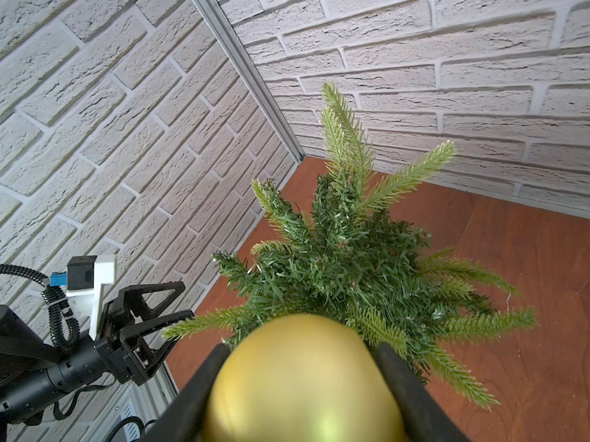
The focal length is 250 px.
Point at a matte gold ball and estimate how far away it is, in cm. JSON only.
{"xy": [299, 387], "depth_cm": 6.4}
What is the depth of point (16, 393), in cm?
27.9
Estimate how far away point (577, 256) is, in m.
0.382
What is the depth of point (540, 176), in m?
0.428
